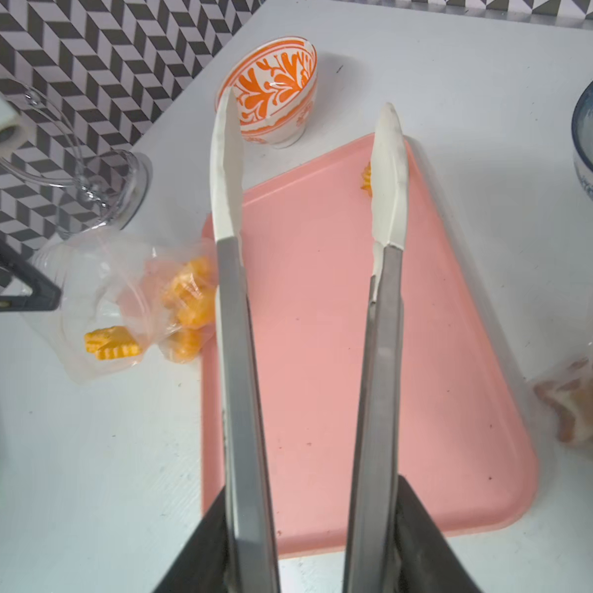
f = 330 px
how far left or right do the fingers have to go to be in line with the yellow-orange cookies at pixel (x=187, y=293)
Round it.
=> left by 4 inches
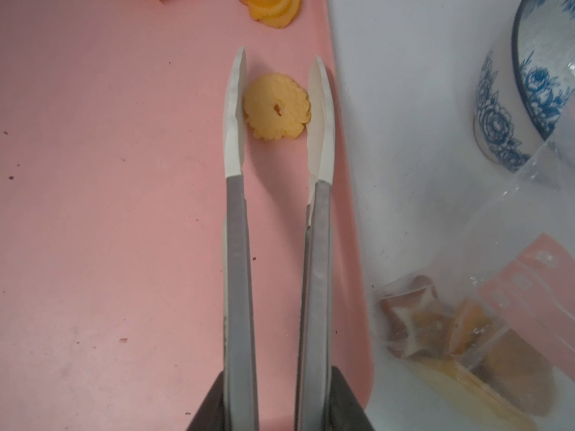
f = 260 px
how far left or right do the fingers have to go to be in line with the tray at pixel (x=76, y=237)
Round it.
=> left by 4 inches
